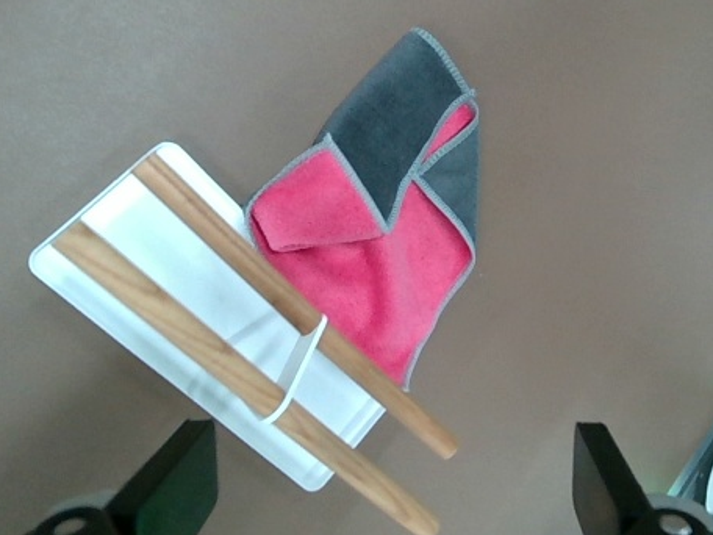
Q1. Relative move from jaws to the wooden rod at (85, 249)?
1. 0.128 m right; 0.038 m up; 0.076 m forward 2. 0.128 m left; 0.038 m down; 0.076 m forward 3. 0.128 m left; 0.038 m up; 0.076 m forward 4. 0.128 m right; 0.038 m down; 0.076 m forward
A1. 3

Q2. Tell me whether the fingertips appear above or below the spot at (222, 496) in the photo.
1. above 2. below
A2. 1

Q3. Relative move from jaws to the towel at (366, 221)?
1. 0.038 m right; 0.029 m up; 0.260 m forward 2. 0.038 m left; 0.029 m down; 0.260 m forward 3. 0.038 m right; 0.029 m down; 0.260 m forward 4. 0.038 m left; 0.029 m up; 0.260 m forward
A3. 4

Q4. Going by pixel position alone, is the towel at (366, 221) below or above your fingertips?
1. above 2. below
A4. 1

